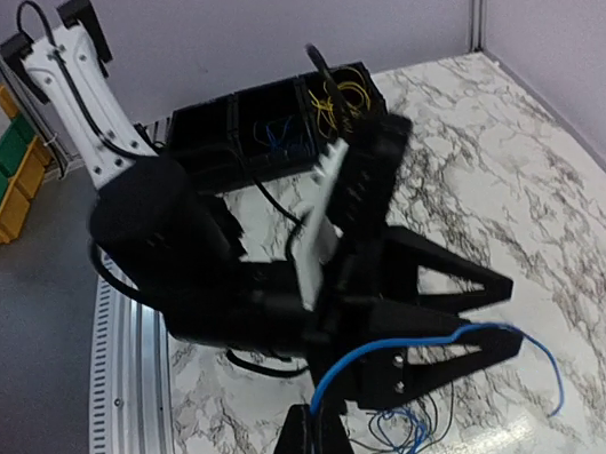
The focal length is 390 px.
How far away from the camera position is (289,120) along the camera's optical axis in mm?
644

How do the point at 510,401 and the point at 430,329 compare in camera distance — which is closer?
the point at 430,329

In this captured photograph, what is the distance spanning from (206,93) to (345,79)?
32.4cm

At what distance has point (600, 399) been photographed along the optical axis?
31.8 centimetres

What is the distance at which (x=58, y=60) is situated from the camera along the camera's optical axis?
0.845 ft

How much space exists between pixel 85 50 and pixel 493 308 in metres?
0.49

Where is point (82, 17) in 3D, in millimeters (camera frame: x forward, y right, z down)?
(266, -188, -176)

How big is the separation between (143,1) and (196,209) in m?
0.67

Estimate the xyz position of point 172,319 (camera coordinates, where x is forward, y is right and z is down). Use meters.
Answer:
(0.232, -0.082, 0.058)

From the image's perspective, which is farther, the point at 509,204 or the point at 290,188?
the point at 290,188

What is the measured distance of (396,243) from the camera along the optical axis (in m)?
0.22

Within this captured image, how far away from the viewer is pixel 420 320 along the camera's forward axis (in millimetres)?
175

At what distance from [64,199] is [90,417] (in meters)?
0.49

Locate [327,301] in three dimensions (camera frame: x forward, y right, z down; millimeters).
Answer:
(198, 12, 38)

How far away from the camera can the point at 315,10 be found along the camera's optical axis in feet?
2.37

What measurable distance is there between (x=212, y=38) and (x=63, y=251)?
508 mm

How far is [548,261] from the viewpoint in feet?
1.44

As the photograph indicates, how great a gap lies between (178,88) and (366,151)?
75.6 centimetres

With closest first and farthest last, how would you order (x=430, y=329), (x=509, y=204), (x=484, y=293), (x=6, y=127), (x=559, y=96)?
(x=430, y=329)
(x=484, y=293)
(x=509, y=204)
(x=559, y=96)
(x=6, y=127)

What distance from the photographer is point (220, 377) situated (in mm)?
437

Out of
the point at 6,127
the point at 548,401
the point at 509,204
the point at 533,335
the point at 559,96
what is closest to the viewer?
the point at 548,401

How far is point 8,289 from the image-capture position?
0.60 meters
